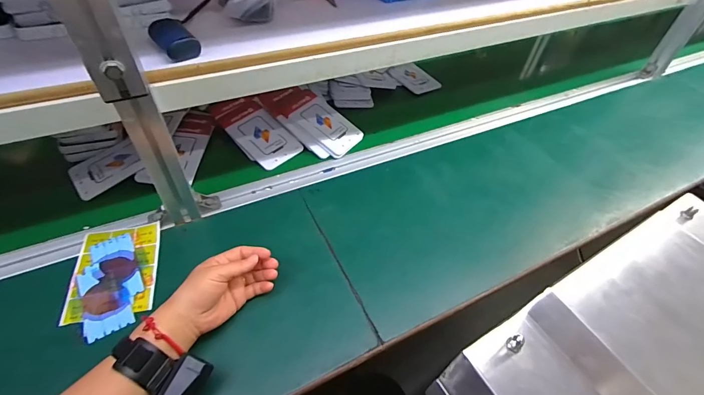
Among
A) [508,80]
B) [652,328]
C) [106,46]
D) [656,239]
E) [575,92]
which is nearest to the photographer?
[106,46]

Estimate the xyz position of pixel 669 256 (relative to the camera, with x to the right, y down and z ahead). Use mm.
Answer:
(407, 76, 464)

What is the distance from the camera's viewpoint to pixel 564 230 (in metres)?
0.593

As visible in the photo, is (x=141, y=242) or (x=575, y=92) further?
(x=575, y=92)

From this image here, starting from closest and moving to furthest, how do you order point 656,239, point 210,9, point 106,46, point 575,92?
point 106,46
point 656,239
point 210,9
point 575,92

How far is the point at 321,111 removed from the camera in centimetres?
71.2

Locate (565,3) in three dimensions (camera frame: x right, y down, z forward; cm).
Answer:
(39.4, -35.9, 66.8)

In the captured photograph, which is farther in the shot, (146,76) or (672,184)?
(672,184)

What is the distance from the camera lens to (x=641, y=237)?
48.2 centimetres

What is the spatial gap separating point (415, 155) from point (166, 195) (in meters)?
0.432

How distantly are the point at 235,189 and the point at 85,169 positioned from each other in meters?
0.241

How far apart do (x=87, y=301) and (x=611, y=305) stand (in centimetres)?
63.9

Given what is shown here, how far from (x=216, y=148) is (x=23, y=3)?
0.313 metres

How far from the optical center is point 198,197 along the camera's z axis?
55.5 centimetres

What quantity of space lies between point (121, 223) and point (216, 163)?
0.186m

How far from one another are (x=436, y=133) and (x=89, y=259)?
627 mm

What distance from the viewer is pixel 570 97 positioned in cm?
89.9

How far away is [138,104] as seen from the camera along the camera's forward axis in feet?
1.296

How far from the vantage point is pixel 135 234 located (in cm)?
52.3

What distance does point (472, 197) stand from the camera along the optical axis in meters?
0.633

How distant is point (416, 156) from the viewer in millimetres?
691

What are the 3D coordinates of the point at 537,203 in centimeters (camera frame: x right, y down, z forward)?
(32.1, 1.1, 62.6)

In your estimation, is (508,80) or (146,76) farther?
(508,80)
